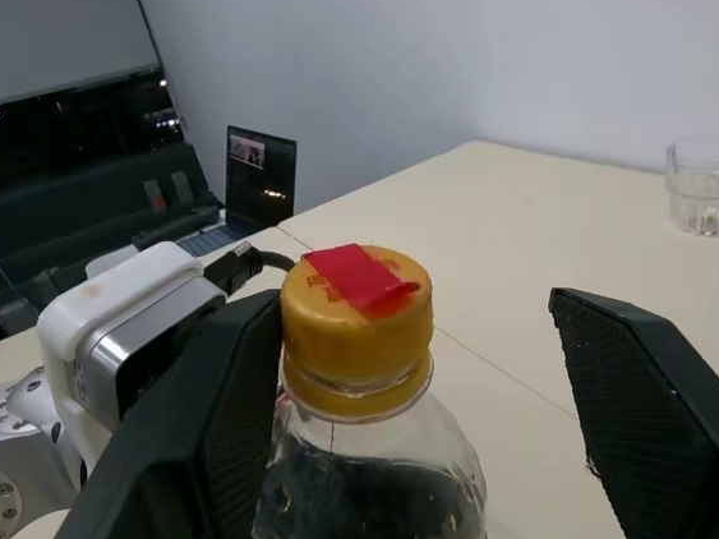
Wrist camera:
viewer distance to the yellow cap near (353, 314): 8.5cm
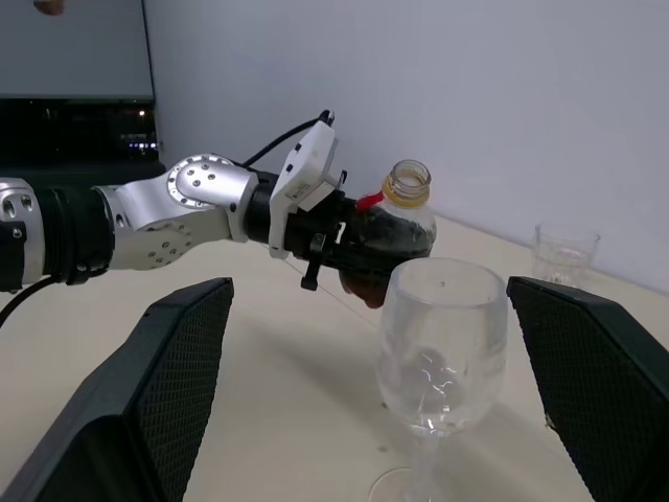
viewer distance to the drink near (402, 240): 29.2cm
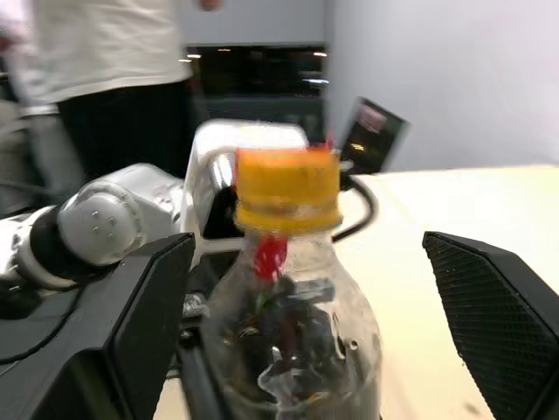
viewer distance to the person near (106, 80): 84.4cm
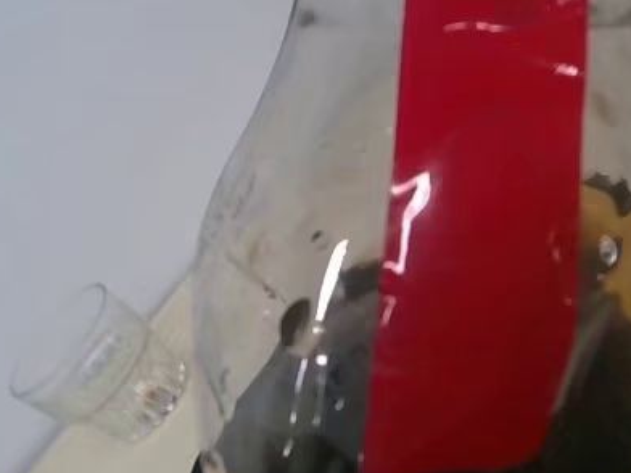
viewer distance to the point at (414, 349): 6.5cm
